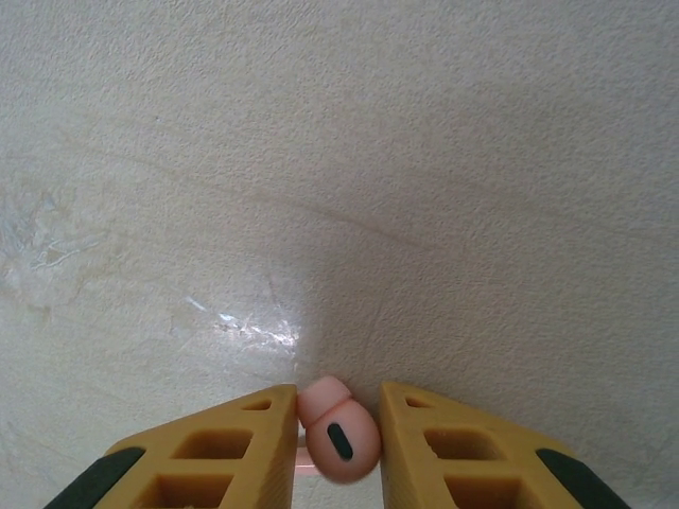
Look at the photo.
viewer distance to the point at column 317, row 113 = 0.08 m.
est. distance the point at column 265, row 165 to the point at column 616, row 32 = 0.06 m.
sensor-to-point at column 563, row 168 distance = 0.07 m.
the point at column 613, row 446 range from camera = 0.08 m.
